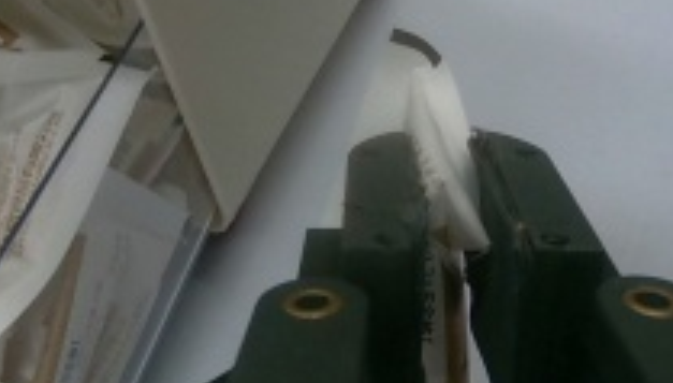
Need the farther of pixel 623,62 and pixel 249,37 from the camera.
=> pixel 623,62
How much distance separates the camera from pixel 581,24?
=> around 24.1 centimetres
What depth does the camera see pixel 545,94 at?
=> around 22.0 centimetres
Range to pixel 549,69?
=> around 22.8 centimetres
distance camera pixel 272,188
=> around 21.0 centimetres
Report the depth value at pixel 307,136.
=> around 22.2 centimetres
